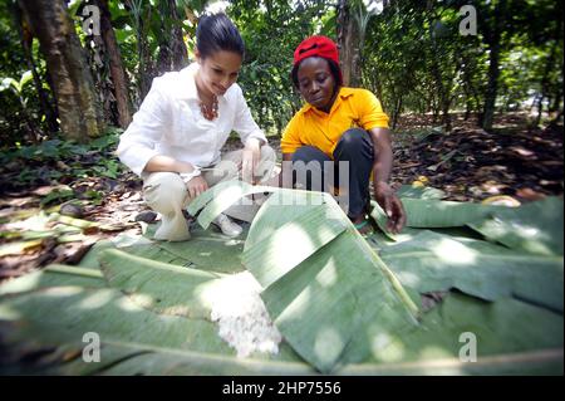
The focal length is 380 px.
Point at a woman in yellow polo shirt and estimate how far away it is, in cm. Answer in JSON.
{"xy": [339, 135], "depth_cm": 182.5}
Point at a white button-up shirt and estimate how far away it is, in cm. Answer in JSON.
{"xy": [183, 123], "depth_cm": 174.5}
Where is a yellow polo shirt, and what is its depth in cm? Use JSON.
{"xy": [333, 121], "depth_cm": 182.8}
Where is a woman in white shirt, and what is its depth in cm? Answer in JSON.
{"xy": [195, 132], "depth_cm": 179.3}
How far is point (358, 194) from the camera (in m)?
1.568
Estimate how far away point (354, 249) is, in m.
1.084
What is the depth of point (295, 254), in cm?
107.0
